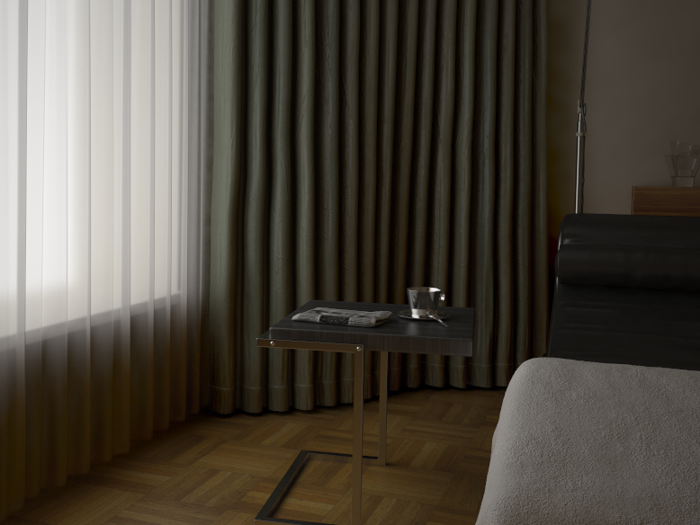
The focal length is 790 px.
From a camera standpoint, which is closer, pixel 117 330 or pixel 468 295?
pixel 117 330

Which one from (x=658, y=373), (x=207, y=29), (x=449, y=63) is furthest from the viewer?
(x=449, y=63)

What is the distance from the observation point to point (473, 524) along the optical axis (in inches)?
85.0

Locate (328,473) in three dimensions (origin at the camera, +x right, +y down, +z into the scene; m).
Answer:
(-0.07, 0.65, 2.49)

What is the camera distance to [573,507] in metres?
1.37

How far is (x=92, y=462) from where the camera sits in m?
2.40

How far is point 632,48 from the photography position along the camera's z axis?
11.8ft

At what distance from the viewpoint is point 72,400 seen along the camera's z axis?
228 centimetres

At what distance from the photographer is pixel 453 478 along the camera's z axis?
2478 mm

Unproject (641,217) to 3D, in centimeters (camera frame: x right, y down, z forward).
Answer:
(100, -16, 277)

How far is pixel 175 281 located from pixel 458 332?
1141 millimetres

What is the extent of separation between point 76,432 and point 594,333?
1.57 m

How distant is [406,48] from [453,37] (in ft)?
0.75

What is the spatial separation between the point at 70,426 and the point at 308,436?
863 millimetres

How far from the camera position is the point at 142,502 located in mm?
2217

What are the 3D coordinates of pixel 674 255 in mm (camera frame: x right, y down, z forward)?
(1002, -23, 2510)

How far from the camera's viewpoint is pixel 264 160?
115 inches

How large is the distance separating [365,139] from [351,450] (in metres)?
1.21

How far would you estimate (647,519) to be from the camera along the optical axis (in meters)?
1.34

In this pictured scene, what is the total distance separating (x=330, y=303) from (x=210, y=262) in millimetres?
701

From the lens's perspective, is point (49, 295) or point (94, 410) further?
point (94, 410)

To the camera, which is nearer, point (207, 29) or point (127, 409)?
point (127, 409)

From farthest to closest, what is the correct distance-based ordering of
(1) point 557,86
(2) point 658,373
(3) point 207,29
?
1. (1) point 557,86
2. (3) point 207,29
3. (2) point 658,373
